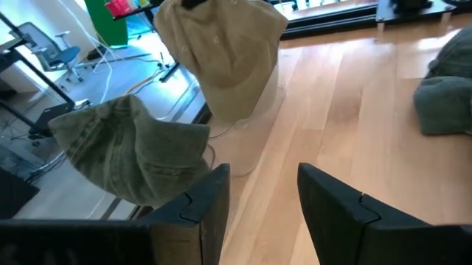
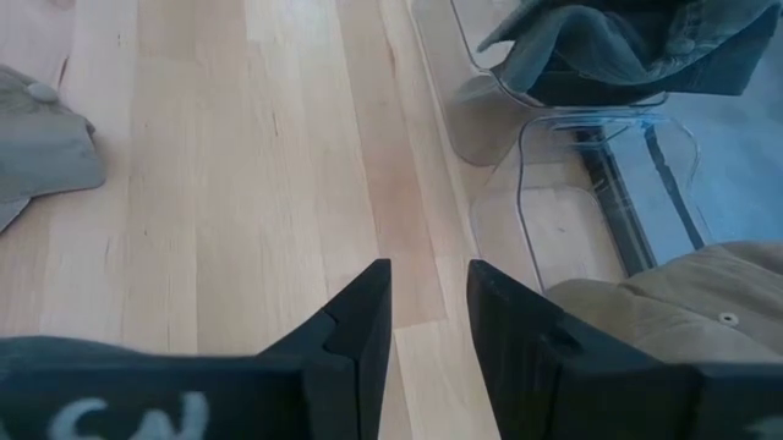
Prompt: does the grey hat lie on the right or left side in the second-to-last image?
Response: right

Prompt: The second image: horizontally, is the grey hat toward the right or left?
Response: left

